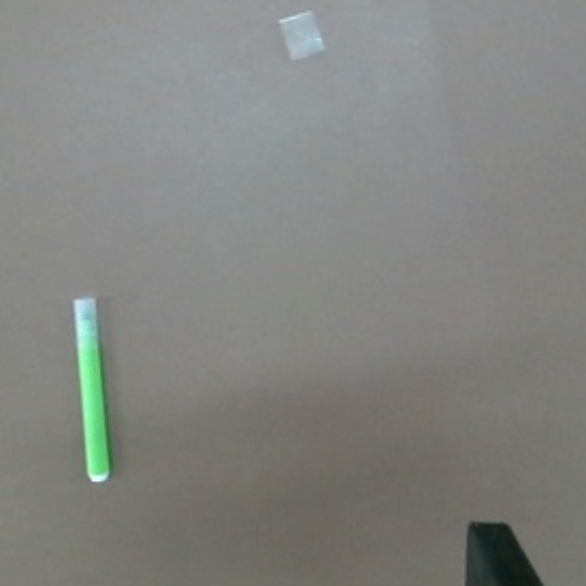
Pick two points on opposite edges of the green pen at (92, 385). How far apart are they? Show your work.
True size ≈ 13.3 cm
Edges: (85, 296), (100, 481)
Size in the image = sqrt((100 - 85)^2 + (481 - 296)^2) = 186 px
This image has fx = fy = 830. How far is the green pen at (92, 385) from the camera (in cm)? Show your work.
Depth = focal length * true size / size in the image = 830 * 13.3 / 186 = 59.3 cm
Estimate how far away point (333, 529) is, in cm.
59.6
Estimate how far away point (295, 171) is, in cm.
58.8
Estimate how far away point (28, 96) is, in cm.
58.8
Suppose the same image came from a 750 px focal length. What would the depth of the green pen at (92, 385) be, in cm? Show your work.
Depth = focal length * true size / size in the image = 750 * 13.3 / 186 = 53.6 cm
